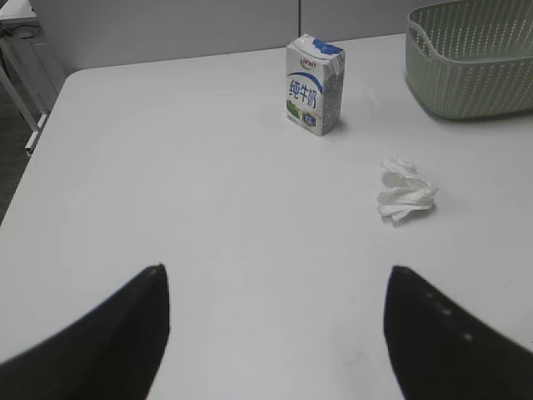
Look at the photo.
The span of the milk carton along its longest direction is 110 mm.
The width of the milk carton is 68 mm.
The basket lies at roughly 612 mm from the camera.
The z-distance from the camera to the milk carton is 449 mm.
